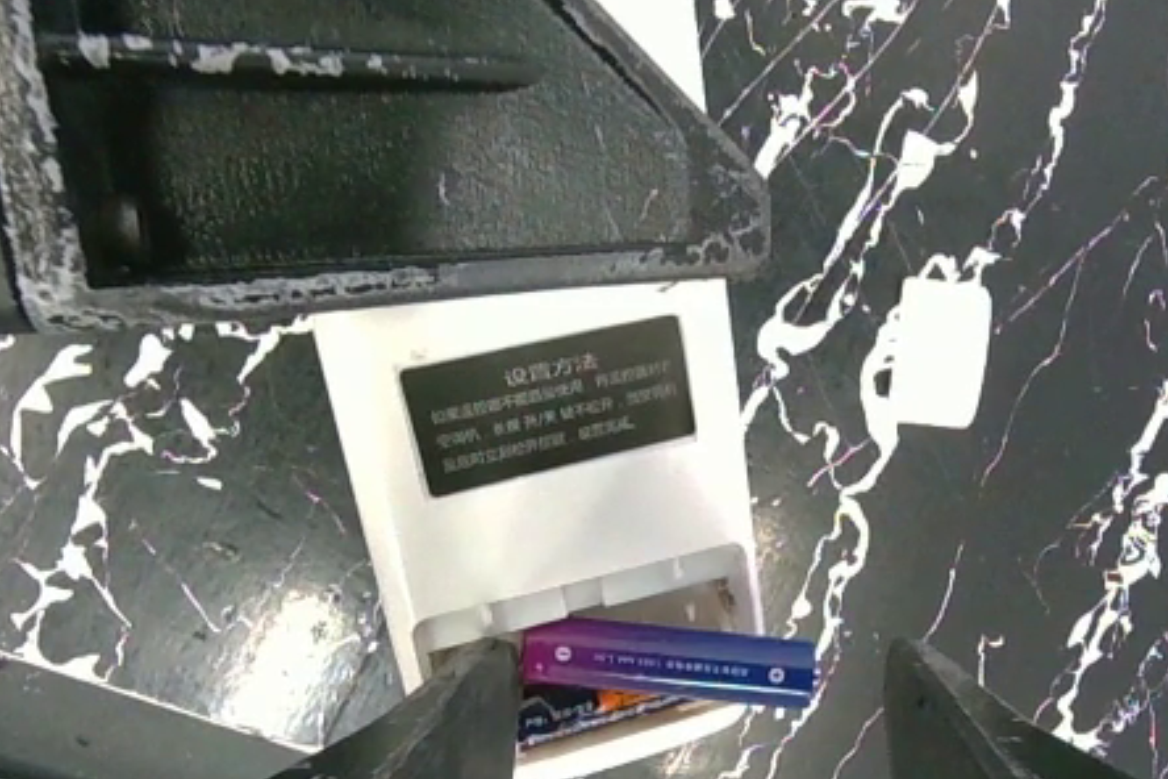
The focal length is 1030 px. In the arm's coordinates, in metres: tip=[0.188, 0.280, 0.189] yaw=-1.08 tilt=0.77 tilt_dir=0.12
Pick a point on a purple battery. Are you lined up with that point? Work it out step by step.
Purple battery: pixel (577, 651)
Going straight down, the gripper lands at: (705, 671)
Error right in the picture ≈ -0.018 m
Error up in the picture ≈ 0.004 m
Picture right, in the arm's axes = (cos(yaw), sin(yaw)) = (cos(-1.08), sin(-1.08)) = (0.471, -0.882)
Picture up, in the arm's axes = (-sin(yaw), cos(yaw)) = (0.882, 0.471)
Move = error right * picture right + error up * picture up = -0.018 * (0.471, -0.882) + 0.004 * (0.882, 0.471) = (-0.005, 0.018) m
Target = tip + move = (0.188, 0.280) + (-0.005, 0.018) = (0.183, 0.298) m
Distance to move = sqrt((-0.005)^2 + 0.018^2) = 0.019 m
Lined up (within 0.02 m)? 0.019 < 0.02, so yes
